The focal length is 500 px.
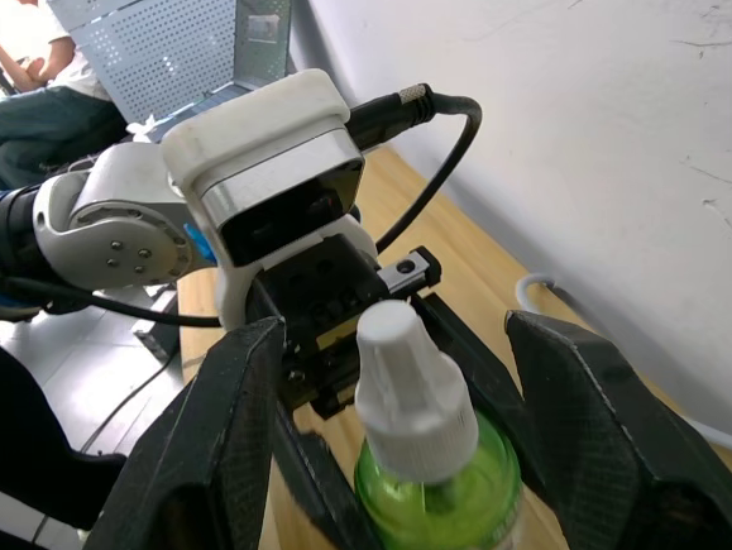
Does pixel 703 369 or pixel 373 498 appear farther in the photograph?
pixel 703 369

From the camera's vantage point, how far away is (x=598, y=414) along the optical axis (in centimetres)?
6.9

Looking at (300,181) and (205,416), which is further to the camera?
(300,181)

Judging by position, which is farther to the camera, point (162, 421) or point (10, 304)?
point (10, 304)

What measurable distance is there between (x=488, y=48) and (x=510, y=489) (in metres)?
0.313

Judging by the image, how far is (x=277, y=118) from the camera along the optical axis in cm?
12.0

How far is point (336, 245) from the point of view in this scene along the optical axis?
0.515 ft

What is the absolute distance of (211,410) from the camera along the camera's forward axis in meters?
0.068

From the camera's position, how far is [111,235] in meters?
0.216

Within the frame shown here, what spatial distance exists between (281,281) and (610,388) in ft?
0.337

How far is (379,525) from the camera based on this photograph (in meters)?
0.113

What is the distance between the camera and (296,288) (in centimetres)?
14.8

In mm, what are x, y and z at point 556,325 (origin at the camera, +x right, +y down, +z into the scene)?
(35, 9, 91)

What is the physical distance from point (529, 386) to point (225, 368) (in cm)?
5.8

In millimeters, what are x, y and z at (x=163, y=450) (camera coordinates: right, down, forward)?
(-26, 23, 63)

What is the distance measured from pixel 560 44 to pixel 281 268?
0.219 meters

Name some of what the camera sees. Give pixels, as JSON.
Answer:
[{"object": "seated person", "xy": [28, 90]}]

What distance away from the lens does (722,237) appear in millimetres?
229
